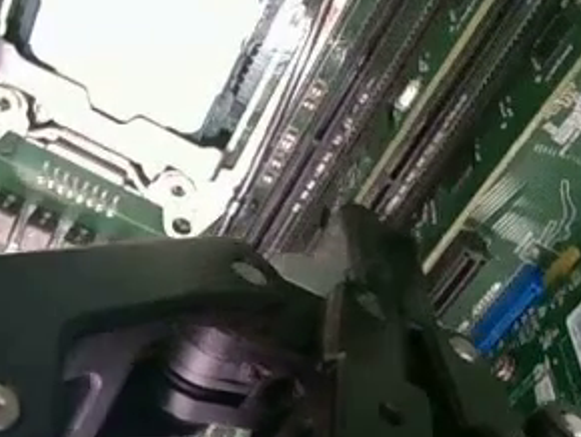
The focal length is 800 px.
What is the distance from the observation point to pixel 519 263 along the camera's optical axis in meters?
0.208

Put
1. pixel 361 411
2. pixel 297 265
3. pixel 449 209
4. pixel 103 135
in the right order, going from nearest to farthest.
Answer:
pixel 361 411
pixel 297 265
pixel 449 209
pixel 103 135

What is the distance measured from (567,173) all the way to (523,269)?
0.029 metres

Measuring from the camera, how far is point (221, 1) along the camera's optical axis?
176 millimetres

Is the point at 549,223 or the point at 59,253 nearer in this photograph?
the point at 59,253

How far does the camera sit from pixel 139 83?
18.8cm

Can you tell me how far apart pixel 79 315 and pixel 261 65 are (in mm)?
107

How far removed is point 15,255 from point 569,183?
14.4 cm

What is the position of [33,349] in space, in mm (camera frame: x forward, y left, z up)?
(80, 26, -13)

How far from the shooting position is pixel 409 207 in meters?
0.196

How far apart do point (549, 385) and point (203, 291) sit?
101 mm

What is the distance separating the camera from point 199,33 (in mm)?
180

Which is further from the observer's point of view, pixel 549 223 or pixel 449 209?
pixel 549 223

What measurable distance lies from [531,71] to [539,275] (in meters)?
0.060

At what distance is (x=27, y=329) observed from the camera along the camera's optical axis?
0.083m

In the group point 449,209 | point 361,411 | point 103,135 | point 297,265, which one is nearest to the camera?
point 361,411

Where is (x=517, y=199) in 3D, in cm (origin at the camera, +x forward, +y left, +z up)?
(19.9, -5.7, 0.5)

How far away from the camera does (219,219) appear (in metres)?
0.208

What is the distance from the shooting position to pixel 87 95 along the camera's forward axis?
0.191 metres

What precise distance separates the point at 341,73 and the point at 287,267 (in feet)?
0.216

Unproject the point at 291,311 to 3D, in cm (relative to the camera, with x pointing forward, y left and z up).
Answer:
(12.0, 0.0, -1.4)

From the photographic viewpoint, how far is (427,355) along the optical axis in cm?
12.2

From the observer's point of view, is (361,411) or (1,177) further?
(1,177)
